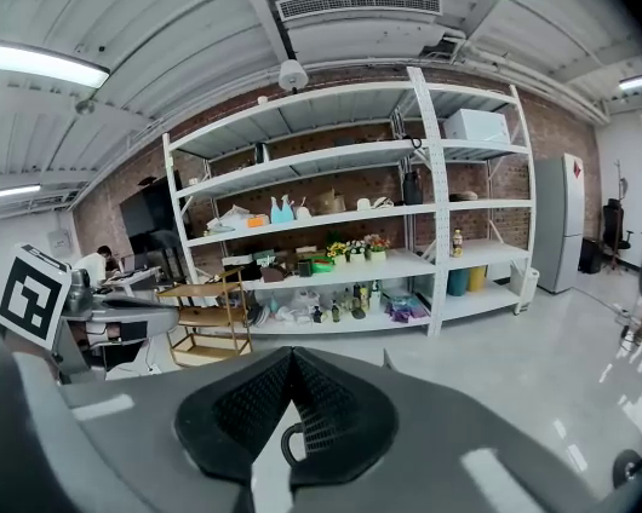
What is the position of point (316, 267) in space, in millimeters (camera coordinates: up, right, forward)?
(-85, -30, 1350)

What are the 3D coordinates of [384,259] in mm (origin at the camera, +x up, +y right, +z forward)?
(-22, 510, 1451)

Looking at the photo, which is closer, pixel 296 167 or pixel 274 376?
pixel 274 376

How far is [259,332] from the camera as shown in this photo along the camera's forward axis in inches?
55.16

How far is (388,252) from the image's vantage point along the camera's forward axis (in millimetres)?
1660

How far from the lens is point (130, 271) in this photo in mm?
1725

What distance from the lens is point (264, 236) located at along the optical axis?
1866 millimetres

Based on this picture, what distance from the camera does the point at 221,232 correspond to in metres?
1.503

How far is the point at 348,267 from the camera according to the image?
1.381m

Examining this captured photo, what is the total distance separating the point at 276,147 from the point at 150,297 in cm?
287.7

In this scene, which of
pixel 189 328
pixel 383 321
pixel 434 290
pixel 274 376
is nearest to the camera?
pixel 274 376

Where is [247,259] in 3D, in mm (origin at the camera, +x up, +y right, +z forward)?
(-24, -669, 1589)

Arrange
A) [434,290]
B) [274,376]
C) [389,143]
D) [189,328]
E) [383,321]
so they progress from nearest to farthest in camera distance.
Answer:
[274,376], [389,143], [434,290], [383,321], [189,328]

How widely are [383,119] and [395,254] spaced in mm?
1239

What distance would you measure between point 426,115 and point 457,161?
87.3 cm

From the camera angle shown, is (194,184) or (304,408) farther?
(194,184)

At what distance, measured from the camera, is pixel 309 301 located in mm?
1599

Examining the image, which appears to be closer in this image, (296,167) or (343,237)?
(296,167)

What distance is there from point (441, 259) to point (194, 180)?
1.996 metres

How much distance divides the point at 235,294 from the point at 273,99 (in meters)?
1.990

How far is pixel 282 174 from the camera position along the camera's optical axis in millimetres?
1421

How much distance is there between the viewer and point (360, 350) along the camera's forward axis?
1.303m

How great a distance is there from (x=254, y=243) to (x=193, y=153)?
1.101 metres
